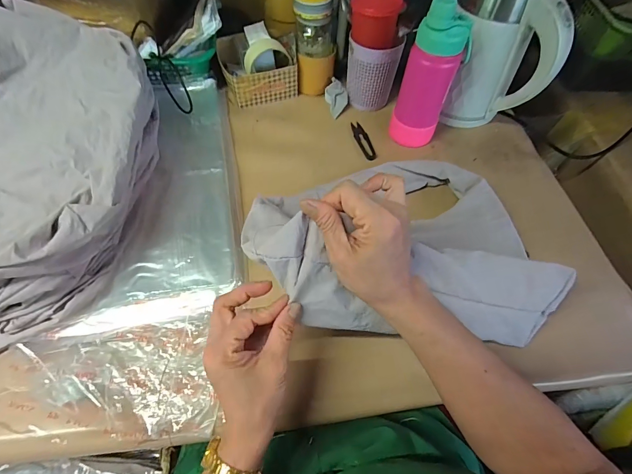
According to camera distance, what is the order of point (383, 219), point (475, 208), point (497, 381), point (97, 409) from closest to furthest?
point (383, 219) → point (497, 381) → point (97, 409) → point (475, 208)

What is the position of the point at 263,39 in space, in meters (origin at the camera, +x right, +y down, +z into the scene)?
(-0.094, -0.354, 0.596)

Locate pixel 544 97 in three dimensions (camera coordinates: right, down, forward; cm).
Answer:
(49.0, -29.8, 71.0)

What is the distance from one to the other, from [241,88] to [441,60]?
335 mm

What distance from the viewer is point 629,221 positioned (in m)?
0.587

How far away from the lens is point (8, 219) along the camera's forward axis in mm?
351

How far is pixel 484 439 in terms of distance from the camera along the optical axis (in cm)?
28.3

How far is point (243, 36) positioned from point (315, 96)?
0.580 ft

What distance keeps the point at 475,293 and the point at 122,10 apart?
0.682m

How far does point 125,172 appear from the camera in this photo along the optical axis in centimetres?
39.4

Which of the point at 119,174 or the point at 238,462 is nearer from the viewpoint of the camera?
the point at 238,462

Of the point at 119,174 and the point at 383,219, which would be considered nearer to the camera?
the point at 383,219

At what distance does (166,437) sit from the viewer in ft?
1.107

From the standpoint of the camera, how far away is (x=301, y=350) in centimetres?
38.8

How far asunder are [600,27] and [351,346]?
2.506 feet

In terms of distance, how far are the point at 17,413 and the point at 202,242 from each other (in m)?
0.241

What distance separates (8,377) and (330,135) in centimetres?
53.7

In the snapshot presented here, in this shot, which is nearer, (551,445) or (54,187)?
(551,445)

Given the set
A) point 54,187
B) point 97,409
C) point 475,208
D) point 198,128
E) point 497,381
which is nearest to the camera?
point 497,381

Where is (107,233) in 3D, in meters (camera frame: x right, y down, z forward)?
(-0.243, -0.004, 0.385)

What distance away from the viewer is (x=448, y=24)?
1.437 feet

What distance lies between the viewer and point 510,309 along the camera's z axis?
36.3 centimetres

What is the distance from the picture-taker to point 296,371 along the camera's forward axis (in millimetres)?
381
